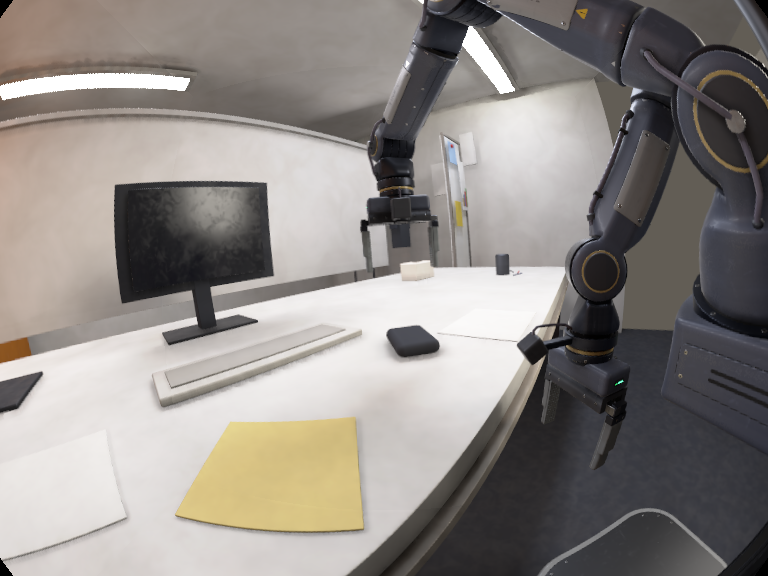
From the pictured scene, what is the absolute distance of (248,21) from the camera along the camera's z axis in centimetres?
116.1

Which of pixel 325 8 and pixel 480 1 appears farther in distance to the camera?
pixel 325 8

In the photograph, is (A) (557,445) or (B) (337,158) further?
(B) (337,158)

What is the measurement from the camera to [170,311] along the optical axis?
2.714 m

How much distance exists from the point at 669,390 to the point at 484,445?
236 mm

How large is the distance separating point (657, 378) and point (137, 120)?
12.343 feet

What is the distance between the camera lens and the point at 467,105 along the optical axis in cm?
276.8

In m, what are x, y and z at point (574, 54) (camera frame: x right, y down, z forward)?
(0.176, -0.216, 0.154)

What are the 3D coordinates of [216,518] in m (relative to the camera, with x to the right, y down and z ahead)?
(-0.148, 0.204, 0.159)

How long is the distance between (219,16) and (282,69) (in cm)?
88.6

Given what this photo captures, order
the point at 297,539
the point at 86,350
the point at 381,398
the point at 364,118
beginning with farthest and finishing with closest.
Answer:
the point at 364,118 → the point at 86,350 → the point at 381,398 → the point at 297,539

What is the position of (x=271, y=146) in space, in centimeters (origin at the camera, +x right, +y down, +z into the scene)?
(-83.4, -104.9, 180.4)

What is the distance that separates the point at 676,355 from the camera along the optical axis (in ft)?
0.481

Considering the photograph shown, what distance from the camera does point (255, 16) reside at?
1133 millimetres

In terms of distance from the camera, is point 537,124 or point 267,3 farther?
point 537,124

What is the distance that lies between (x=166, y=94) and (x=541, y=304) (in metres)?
3.249

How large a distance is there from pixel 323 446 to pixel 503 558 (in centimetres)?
85.3

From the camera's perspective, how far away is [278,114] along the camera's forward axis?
2.711 metres

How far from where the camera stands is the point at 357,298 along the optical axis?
4.204 feet

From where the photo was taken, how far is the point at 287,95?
2.337m

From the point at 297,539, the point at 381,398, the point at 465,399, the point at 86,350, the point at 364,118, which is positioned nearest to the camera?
the point at 297,539

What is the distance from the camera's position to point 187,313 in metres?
2.890

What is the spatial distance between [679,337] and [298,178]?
89.31 inches
